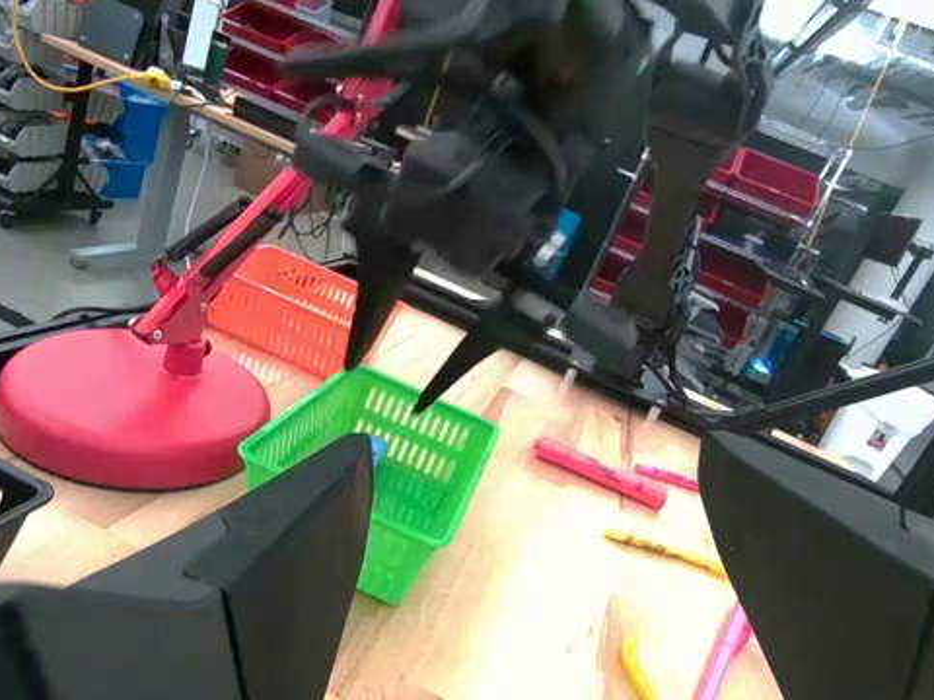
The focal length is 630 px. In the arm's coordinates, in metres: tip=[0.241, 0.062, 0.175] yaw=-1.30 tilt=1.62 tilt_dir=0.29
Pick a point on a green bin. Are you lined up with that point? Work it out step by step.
Green bin: at (438, 440)
Going straight down, the gripper lands: below the image
Gap right in the image ≈ 0.008 m
Gap up in the image ≈ 0.303 m
Image right, in the arm's axes = (cos(yaw), sin(yaw)) = (cos(-1.30), sin(-1.30)) = (0.267, -0.964)
Image up, in the arm's axes = (-sin(yaw), cos(yaw)) = (0.964, 0.267)
Move = gap right × image right + gap up × image up = 0.008 × (0.267, -0.964) + 0.303 × (0.964, 0.267) = (0.294, 0.073) m
Target = tip + move = (0.241, 0.062) + (0.294, 0.073) = (0.535, 0.135) m
Length of the move = √(0.294² + 0.073²) = 0.303 m
Lined up (within 0.02 m)? 0.303 ≥ 0.02, so no
